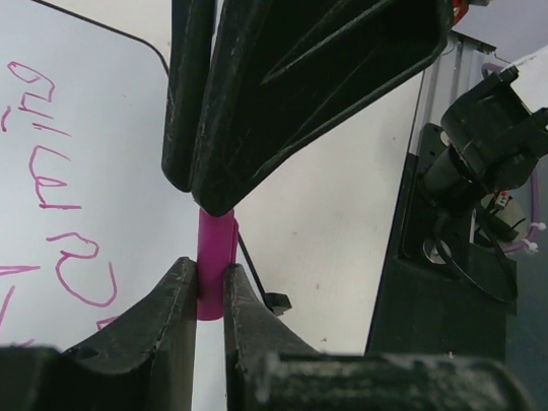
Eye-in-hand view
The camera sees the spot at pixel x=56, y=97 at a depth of 13 inches.
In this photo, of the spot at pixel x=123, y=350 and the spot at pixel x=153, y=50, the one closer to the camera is the spot at pixel x=123, y=350.
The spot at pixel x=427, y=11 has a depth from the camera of 5 inches.
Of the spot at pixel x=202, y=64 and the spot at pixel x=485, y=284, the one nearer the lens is the spot at pixel x=202, y=64.
